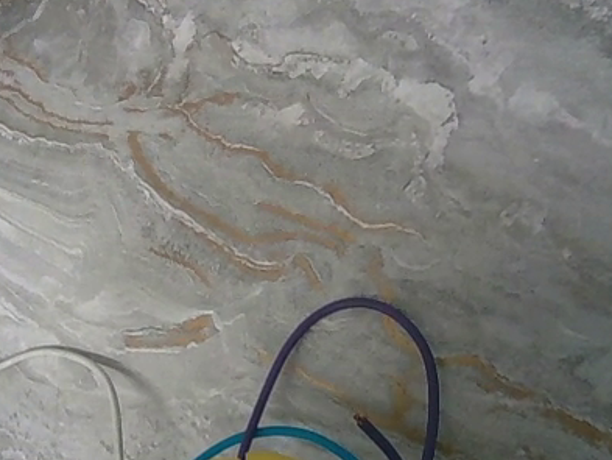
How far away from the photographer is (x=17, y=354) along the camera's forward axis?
14.8 centimetres

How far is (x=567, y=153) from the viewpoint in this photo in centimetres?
11.4

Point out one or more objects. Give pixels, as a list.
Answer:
- dark purple cable [358,303]

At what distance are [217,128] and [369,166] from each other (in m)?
0.037

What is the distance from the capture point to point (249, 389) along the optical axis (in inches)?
5.00

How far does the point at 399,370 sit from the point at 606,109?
59 mm

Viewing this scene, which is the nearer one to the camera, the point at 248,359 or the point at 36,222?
the point at 248,359

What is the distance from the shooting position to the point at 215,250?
13.4cm

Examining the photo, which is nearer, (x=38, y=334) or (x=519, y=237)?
(x=519, y=237)

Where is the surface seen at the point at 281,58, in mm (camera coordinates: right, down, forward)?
(-6, -38, 135)

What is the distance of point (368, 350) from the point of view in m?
0.121

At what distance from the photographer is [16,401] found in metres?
0.146

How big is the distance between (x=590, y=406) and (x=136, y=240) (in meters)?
0.099

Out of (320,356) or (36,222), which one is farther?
(36,222)

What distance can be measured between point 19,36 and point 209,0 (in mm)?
60

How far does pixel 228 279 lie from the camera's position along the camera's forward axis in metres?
0.132

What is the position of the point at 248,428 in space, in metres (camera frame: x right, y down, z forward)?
(-0.012, 0.041, 0.125)

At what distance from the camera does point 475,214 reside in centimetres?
11.8
